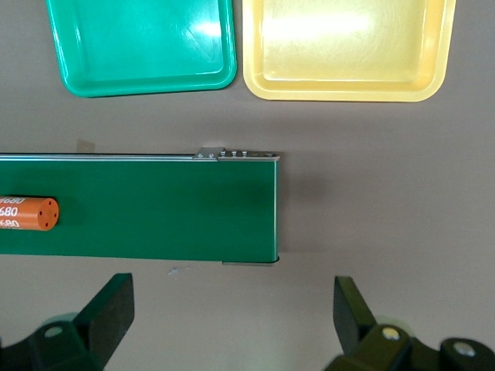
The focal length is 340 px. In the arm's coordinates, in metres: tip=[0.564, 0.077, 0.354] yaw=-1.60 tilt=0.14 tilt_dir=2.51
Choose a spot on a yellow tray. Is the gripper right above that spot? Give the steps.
Yellow tray: at (351, 22)
Spot straight below the gripper: (269, 144)
Gap right in the image ≈ 0.111 m
Gap up in the image ≈ 0.169 m
Image right, in the arm's axes = (cos(yaw), sin(yaw)) = (cos(-1.60), sin(-1.60)) = (-0.029, -1.000)
Image up, in the arm's axes = (-sin(yaw), cos(yaw)) = (1.000, -0.029)
Move = gap right × image right + gap up × image up = 0.111 × (-0.029, -1.000) + 0.169 × (1.000, -0.029) = (0.166, -0.116) m
Goal = tip + move = (0.564, 0.077) + (0.166, -0.116) = (0.730, -0.039) m
Distance to move = √(0.166² + (-0.116)²) = 0.203 m
Lined up (within 0.02 m)? 0.203 ≥ 0.02, so no
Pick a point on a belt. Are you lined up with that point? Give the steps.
Belt: at (150, 208)
Spot straight below the gripper: (269, 144)
Gap right in the image ≈ -0.164 m
Gap up in the image ≈ -0.080 m
Image right, in the arm's axes = (cos(yaw), sin(yaw)) = (cos(-1.60), sin(-1.60)) = (-0.029, -1.000)
Image up, in the arm's axes = (-sin(yaw), cos(yaw)) = (1.000, -0.029)
Move = gap right × image right + gap up × image up = -0.164 × (-0.029, -1.000) + (-0.080) × (1.000, -0.029) = (-0.075, 0.166) m
Goal = tip + move = (0.564, 0.077) + (-0.075, 0.166) = (0.489, 0.243) m
Distance to move = √((-0.075)² + 0.166²) = 0.182 m
Lined up (within 0.02 m)? 0.182 ≥ 0.02, so no
